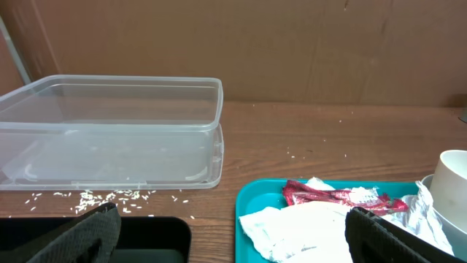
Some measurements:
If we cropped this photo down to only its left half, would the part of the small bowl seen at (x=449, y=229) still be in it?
No.

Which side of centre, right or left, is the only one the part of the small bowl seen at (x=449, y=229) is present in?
Right.

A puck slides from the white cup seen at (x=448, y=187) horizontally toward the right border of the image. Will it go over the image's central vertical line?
No.

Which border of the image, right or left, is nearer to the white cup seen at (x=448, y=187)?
Right.

